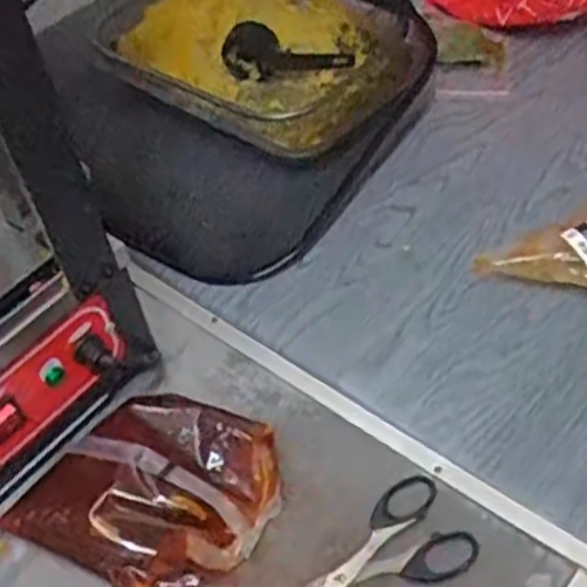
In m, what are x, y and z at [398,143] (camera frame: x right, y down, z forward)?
(0.100, -0.143, 0.792)

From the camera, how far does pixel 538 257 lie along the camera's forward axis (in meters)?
0.643

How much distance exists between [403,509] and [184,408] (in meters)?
0.164

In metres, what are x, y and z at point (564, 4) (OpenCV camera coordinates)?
(0.270, -0.288, 0.827)

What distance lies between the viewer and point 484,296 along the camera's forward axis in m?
0.665

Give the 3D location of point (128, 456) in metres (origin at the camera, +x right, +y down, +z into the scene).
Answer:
(-0.108, 0.106, 0.548)

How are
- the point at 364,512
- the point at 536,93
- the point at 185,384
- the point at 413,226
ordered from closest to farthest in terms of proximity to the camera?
the point at 364,512, the point at 185,384, the point at 413,226, the point at 536,93

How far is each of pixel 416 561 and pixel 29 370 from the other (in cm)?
27.9

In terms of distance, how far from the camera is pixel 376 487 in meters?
0.555

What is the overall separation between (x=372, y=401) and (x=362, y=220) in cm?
19.5

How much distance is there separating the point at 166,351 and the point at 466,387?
0.233 meters

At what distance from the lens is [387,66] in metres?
0.830

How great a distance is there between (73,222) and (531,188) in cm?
39.2

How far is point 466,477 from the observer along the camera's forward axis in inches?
21.98

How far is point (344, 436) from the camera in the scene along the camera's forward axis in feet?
1.911

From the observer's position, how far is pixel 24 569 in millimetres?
556

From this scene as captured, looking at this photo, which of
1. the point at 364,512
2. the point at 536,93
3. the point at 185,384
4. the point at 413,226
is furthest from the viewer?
the point at 536,93

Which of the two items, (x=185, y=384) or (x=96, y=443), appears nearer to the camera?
(x=96, y=443)

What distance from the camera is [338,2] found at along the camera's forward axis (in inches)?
33.84

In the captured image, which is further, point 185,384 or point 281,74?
point 281,74

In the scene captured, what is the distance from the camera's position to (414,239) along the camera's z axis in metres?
0.711

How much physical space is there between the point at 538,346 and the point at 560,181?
17.9 cm

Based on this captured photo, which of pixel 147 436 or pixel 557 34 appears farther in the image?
pixel 557 34
